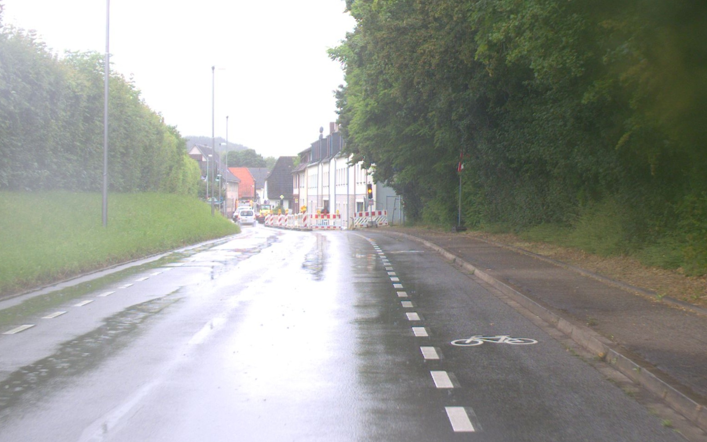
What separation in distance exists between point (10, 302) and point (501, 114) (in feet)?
65.4

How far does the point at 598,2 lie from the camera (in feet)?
79.0

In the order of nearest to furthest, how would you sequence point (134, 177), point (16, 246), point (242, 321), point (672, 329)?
point (672, 329) → point (242, 321) → point (16, 246) → point (134, 177)

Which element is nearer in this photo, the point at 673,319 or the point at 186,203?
the point at 673,319

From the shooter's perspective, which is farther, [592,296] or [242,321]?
[592,296]

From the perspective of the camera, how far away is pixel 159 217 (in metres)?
48.9

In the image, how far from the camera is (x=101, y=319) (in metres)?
18.0

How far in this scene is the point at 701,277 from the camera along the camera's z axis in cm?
2135

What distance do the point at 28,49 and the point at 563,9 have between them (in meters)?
17.8

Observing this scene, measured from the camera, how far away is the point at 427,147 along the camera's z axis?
188 feet

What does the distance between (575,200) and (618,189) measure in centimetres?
403

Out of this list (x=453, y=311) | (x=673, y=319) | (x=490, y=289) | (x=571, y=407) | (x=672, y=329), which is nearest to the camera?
(x=571, y=407)

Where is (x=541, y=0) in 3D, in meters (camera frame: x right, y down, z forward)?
(2.98, -3.48, 25.03)

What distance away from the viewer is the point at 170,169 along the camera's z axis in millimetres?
74324

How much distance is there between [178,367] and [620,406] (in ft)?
13.7

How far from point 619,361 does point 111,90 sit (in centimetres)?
3735

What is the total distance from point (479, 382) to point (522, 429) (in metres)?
2.14

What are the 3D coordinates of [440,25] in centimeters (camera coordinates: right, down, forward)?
(197, -442, 3591)

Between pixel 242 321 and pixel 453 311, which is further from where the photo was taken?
pixel 453 311

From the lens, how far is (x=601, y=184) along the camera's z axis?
32.5m

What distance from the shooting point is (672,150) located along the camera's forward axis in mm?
23365

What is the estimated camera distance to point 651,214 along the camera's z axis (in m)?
26.3

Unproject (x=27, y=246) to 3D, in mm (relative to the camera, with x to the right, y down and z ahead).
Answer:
(-5592, 430, 27254)
